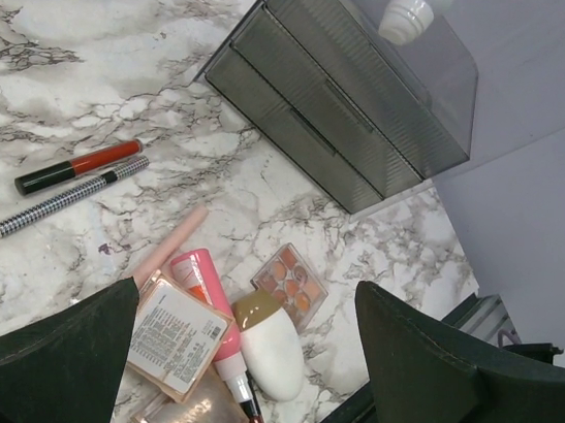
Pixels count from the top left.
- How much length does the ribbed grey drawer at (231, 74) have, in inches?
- approx. 9.2 inches
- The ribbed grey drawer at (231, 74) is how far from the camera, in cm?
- approx. 40.7 centimetres
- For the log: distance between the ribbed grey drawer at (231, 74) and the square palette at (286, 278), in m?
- approx. 0.212 metres
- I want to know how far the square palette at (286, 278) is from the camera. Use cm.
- approx. 40.0 centimetres
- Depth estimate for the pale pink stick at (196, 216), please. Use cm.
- approx. 35.8 centimetres
